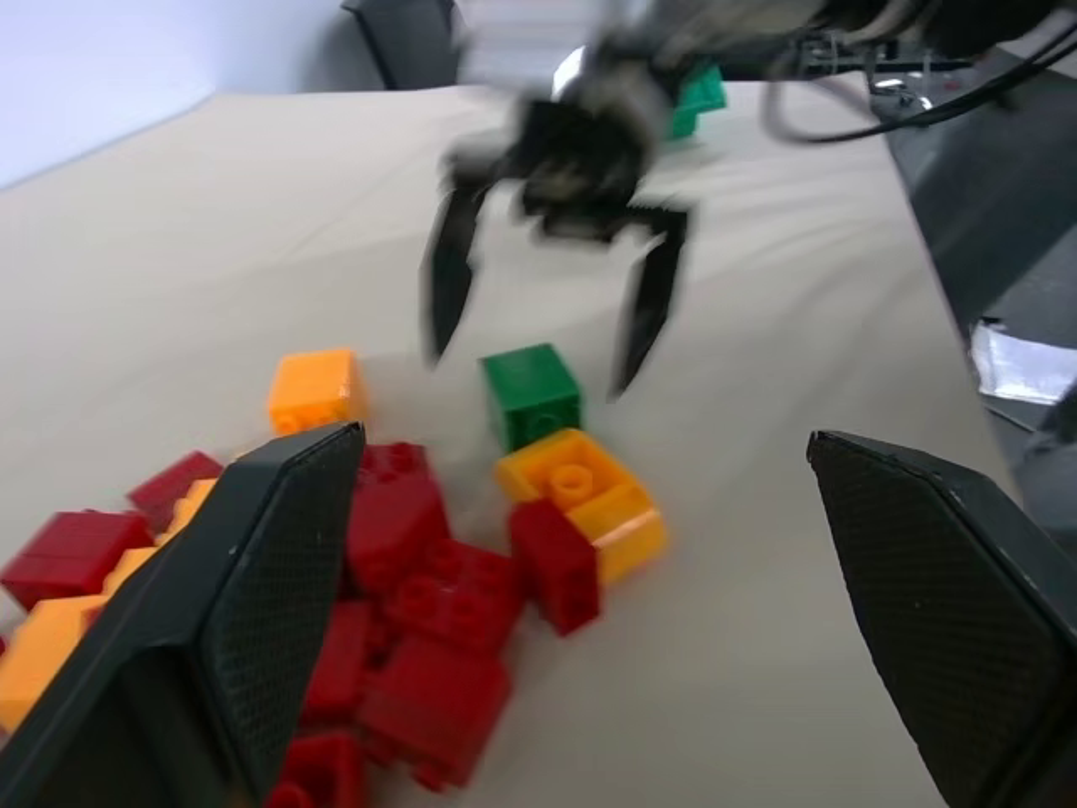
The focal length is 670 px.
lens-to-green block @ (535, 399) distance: 25 centimetres.
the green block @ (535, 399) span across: 3 centimetres.
